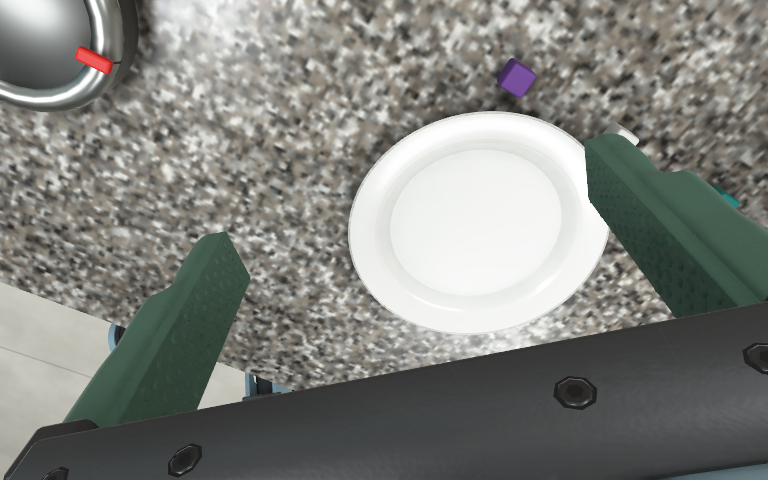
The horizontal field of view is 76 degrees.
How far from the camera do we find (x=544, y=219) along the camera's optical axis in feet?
1.133

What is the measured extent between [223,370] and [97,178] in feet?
4.414

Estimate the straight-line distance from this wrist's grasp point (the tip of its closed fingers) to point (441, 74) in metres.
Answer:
0.175

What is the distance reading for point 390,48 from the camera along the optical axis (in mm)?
290

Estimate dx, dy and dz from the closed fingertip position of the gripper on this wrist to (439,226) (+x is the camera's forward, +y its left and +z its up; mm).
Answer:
(197, -34, 2)

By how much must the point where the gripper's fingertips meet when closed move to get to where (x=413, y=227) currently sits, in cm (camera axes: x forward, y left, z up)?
(19.8, -1.5, 0.1)

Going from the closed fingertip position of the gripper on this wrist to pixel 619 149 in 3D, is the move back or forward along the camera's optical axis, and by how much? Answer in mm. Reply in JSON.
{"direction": "back", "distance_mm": 26}

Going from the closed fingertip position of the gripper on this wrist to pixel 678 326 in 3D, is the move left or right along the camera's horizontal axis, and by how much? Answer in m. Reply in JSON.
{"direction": "right", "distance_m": 0.031}

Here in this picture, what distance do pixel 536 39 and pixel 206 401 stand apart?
1.660m

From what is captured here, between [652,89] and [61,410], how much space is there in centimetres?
200.0

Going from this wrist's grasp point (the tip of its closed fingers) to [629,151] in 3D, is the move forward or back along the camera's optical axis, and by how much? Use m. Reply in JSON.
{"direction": "back", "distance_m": 0.028}

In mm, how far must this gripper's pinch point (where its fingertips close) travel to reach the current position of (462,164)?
183

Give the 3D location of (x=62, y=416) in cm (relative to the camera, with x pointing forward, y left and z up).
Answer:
(169.9, 111.9, -61.4)

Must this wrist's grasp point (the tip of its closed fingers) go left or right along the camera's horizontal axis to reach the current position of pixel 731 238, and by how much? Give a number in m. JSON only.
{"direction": "right", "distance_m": 0.057}

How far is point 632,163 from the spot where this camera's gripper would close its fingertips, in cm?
6.5

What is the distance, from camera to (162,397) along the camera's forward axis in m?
0.109

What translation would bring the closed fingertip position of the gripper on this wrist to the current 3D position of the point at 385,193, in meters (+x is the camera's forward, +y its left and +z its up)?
(0.172, 0.005, 0.023)

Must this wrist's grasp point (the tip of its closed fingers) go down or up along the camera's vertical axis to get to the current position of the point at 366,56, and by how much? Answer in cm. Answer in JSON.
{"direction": "up", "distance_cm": 10.2}

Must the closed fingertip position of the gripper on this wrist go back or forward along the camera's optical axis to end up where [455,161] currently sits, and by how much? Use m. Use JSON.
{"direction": "forward", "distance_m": 0.170}

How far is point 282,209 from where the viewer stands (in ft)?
1.148
